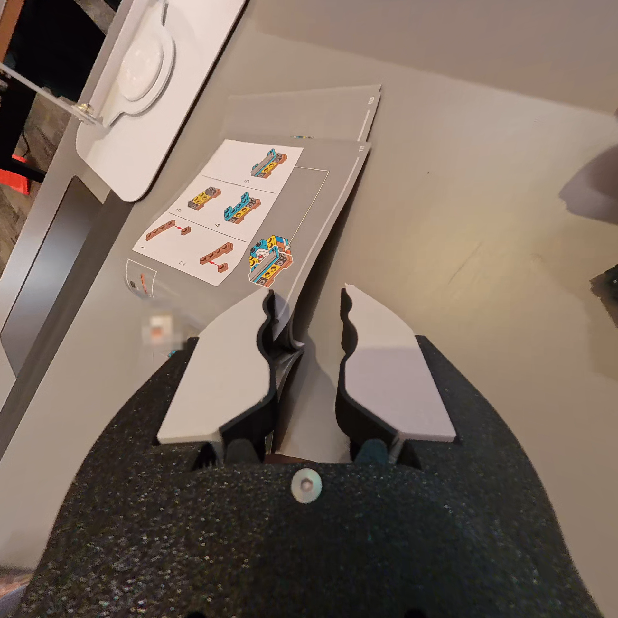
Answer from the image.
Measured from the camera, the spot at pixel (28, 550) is two hundred eighty-nine millimetres away.
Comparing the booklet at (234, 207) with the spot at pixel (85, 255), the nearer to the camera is the booklet at (234, 207).
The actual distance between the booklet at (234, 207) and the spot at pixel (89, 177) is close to two hundred forty-eight millimetres.
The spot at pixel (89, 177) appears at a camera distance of two hundred ninety-seven millimetres.
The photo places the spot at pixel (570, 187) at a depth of one hundred twenty-two millimetres.
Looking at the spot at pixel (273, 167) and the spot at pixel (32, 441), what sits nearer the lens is the spot at pixel (273, 167).
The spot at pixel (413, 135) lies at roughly one hundred fifty-three millimetres from the camera.
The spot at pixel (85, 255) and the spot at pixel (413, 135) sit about three hundred forty millimetres from each other.
